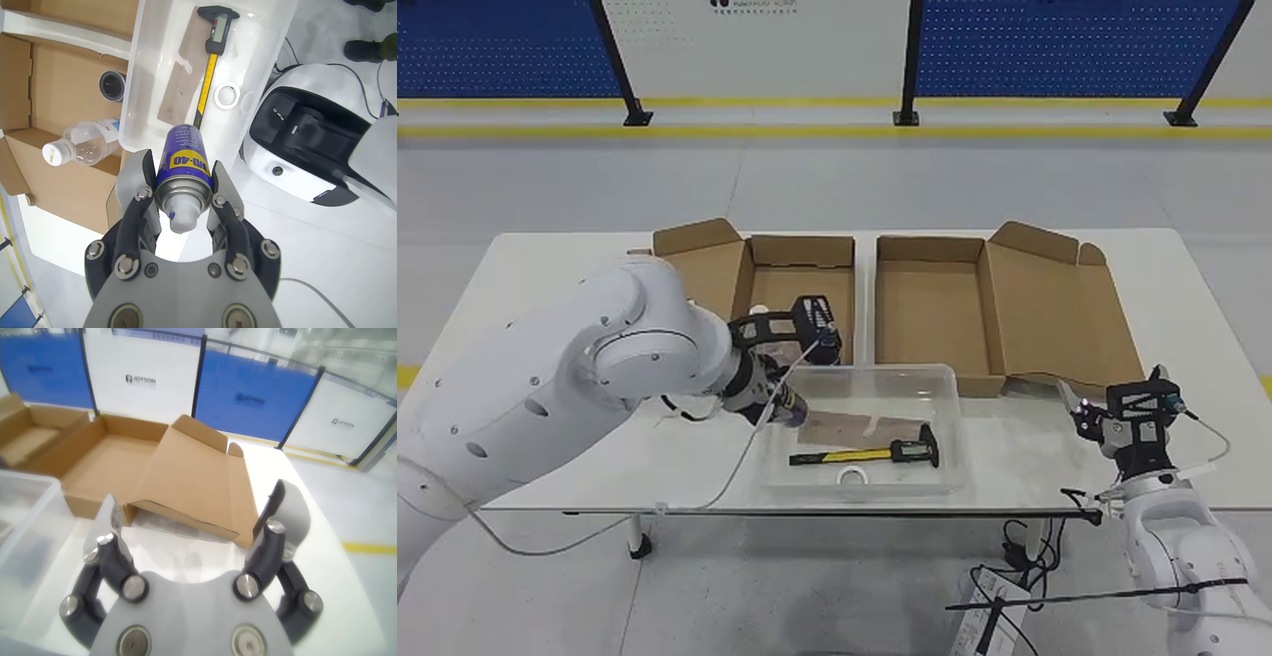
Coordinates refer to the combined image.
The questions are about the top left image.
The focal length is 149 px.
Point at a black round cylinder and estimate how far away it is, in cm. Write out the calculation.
Position in the image: (112, 86)
Opposite edges: (109, 101), (113, 70)
Size in pixels = sqrt((113 - 109)^2 + (101 - 70)^2) = 31 px
True size: about 4.9 cm
Distance = focal length * true size / size in pixels = 149 * 4.9 / 31 = 23.6 cm
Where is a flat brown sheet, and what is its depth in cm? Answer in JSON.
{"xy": [176, 87], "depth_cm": 30.0}
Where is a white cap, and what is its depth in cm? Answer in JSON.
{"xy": [58, 153], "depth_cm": 17.4}
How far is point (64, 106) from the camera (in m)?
0.34
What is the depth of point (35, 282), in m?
2.29
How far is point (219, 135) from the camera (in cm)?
32.5
